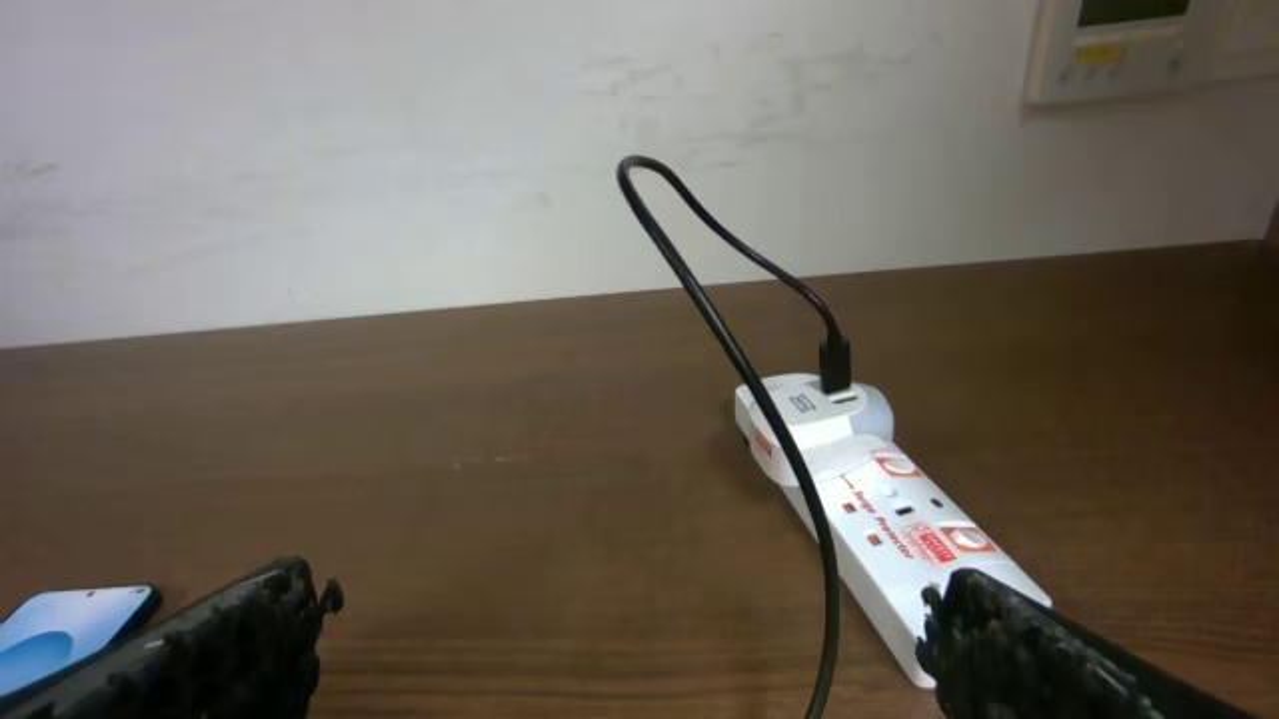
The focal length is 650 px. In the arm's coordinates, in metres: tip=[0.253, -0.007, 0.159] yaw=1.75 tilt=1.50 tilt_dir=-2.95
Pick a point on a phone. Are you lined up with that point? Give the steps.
Phone: pixel (64, 626)
Spot straight below the gripper: below the image
Gap right in the image ≈ -0.301 m
Gap up in the image ≈ 0.145 m
Image right, in the arm's axes = (cos(yaw), sin(yaw)) = (cos(1.75), sin(1.75)) = (-0.178, 0.984)
Image up, in the arm's axes = (-sin(yaw), cos(yaw)) = (-0.984, -0.178)
Move = gap right × image right + gap up × image up = -0.301 × (-0.178, 0.984) + 0.145 × (-0.984, -0.178) = (-0.089, -0.322) m
Target = tip + move = (0.253, -0.007) + (-0.089, -0.322) = (0.164, -0.329) m
Length of the move = √((-0.089)² + (-0.322)²) = 0.334 m
Lined up (within 0.02 m)? 0.334 ≥ 0.02, so no
